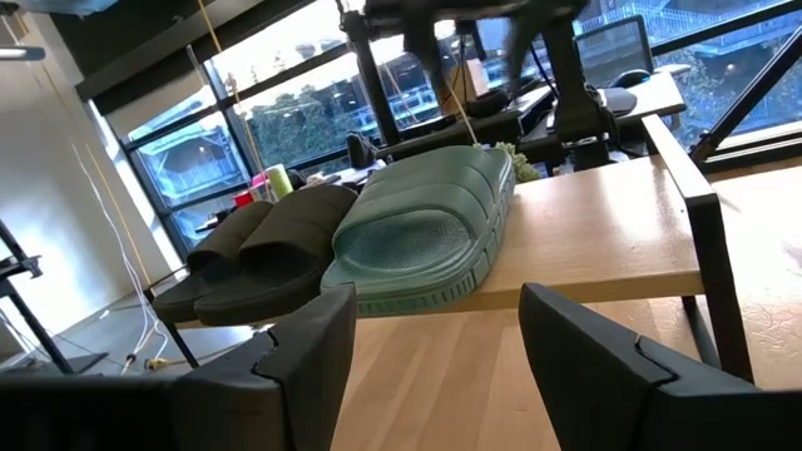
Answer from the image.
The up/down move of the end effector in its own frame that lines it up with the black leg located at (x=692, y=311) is 5.4 inches down.
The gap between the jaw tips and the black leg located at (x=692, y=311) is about 14.1 inches.
